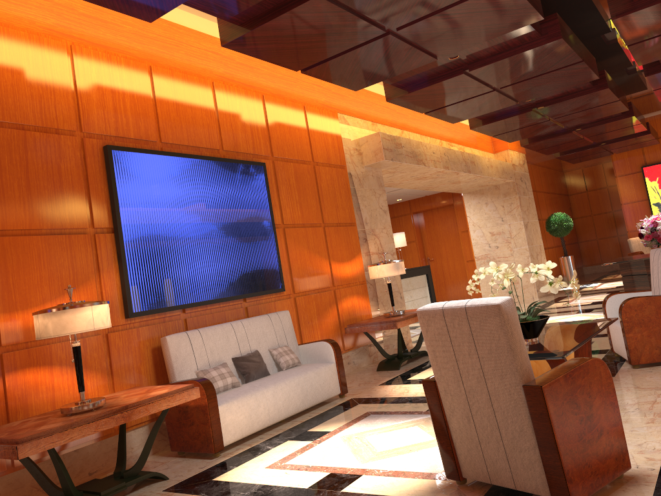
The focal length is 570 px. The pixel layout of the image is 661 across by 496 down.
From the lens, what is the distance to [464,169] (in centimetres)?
1074

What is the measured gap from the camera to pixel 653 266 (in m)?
5.23

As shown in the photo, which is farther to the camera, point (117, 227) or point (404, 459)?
point (117, 227)

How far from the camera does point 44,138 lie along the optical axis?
173 inches

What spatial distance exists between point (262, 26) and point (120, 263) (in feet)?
7.39

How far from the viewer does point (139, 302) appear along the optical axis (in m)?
4.74

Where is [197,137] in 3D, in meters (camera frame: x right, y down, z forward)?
(-1.33, -0.88, 5.72)

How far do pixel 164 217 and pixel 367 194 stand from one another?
3.83 metres

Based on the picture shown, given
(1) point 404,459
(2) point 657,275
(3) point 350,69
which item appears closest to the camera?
(1) point 404,459

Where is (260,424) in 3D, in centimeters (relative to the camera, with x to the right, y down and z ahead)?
(-57, 162, 465)

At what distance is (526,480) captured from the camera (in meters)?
2.62

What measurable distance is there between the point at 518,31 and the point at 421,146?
3.55 metres

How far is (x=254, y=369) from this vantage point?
5.12m

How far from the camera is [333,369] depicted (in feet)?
18.3

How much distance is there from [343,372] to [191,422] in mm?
1774

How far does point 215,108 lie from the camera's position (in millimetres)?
6046

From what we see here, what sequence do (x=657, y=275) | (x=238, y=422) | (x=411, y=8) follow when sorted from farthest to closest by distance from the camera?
(x=657, y=275)
(x=411, y=8)
(x=238, y=422)

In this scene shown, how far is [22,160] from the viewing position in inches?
166

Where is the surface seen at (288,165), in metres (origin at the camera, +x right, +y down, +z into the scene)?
(-0.50, -0.72, 6.86)

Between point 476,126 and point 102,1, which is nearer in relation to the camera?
point 102,1

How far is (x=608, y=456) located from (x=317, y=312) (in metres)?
4.37

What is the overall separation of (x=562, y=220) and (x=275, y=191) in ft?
34.4

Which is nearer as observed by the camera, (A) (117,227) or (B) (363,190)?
(A) (117,227)
